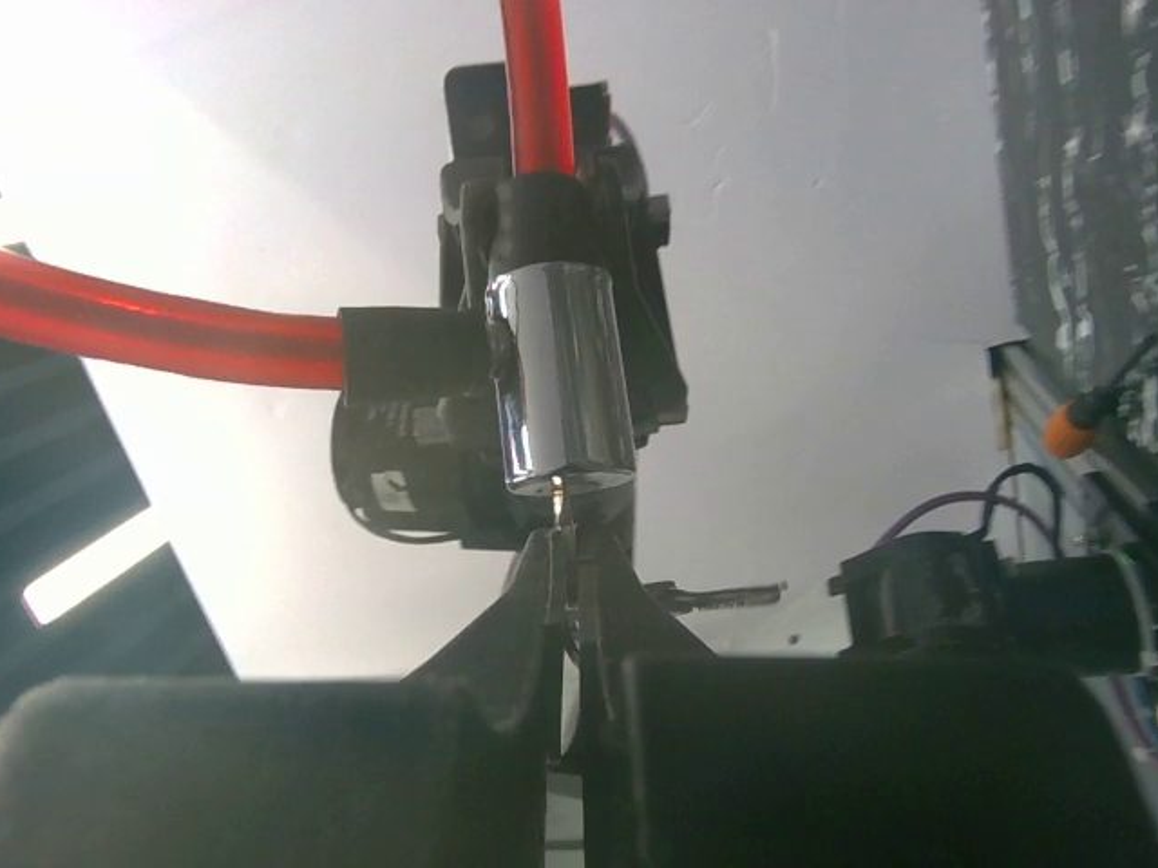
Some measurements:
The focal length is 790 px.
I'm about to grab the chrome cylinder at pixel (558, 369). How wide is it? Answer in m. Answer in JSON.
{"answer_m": 0.024}

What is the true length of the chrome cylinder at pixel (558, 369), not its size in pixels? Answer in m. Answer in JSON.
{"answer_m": 0.043}

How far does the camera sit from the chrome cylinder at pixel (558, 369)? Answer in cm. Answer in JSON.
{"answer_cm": 14.5}

